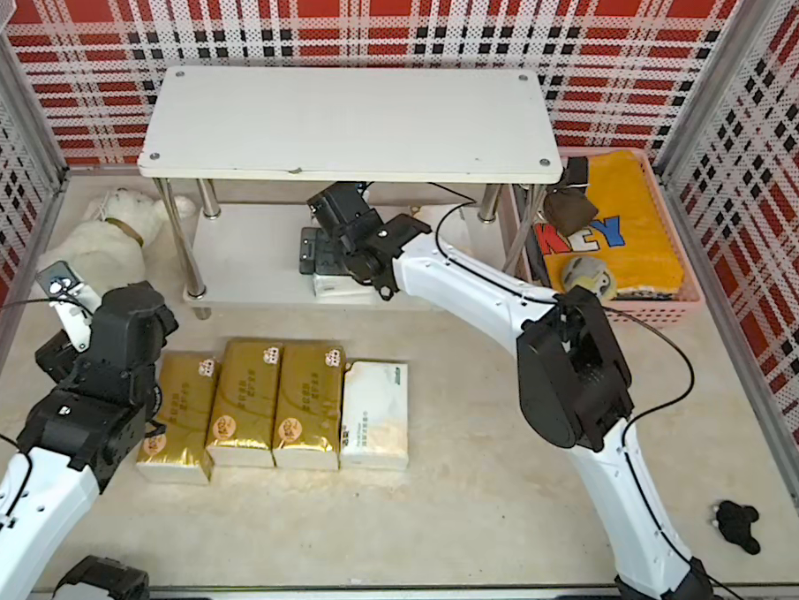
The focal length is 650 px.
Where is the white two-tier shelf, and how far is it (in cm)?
(457, 171), 75.1 cm
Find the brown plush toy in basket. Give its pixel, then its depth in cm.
(567, 208), 104.7 cm
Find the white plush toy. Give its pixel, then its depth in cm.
(108, 252), 99.4 cm
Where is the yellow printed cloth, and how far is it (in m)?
(630, 231), 1.041 m
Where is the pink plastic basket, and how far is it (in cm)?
(610, 226), 105.0 cm
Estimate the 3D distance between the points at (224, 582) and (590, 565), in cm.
45.3
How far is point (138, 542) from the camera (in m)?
0.828
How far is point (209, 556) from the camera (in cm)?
81.3
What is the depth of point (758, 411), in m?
0.947
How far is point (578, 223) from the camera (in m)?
1.041
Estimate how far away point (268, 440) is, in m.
0.833
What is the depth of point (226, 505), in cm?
85.8
